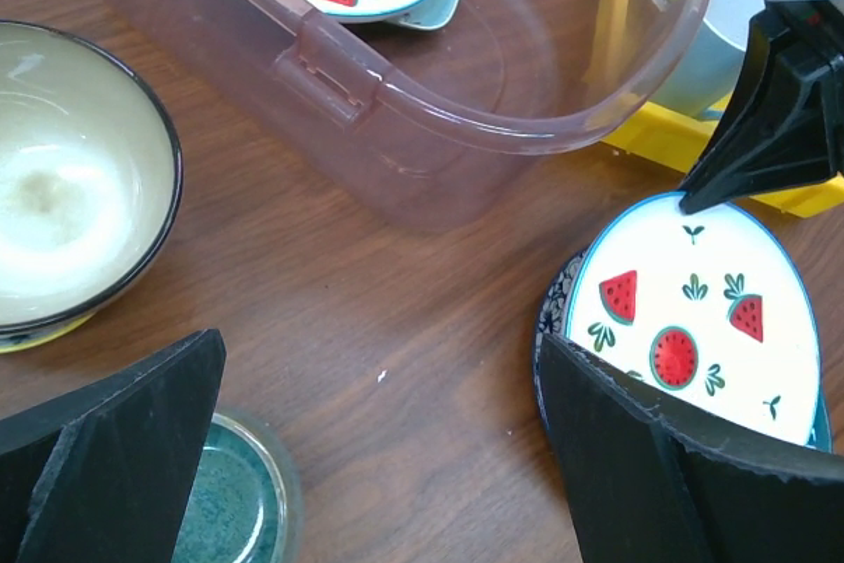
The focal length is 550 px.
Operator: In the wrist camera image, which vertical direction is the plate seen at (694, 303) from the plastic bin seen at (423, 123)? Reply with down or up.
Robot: down
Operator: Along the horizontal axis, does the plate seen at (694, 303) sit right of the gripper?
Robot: yes
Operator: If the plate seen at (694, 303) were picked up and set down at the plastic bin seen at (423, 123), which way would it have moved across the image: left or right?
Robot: left
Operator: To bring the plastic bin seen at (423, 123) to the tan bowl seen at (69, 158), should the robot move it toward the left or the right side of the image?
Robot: left
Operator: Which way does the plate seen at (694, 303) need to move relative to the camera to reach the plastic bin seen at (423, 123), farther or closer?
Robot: closer
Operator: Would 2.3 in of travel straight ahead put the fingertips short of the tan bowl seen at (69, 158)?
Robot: yes
